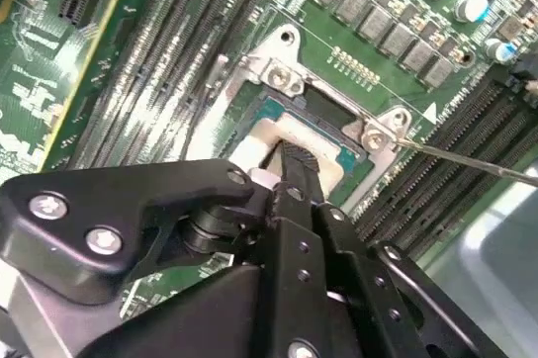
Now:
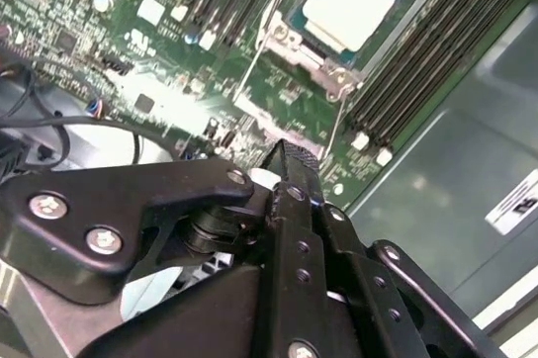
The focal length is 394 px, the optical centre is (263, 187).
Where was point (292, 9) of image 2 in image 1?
hidden
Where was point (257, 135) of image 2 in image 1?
hidden
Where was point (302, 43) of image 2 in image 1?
hidden
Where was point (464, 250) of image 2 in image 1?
out of view
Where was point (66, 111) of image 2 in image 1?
out of view
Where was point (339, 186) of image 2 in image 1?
out of view
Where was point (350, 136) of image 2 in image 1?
hidden
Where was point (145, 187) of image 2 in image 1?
on the gripper
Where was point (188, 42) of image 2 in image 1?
hidden
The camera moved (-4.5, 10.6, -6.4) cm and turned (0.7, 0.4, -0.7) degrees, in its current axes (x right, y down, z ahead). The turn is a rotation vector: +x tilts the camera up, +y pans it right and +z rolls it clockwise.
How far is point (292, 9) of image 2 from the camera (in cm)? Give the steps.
Match in image 1: hidden, so can't triangulate
Depth: about 23.4 cm
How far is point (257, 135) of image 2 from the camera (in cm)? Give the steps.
Match in image 1: hidden, so can't triangulate
Depth: about 27.2 cm
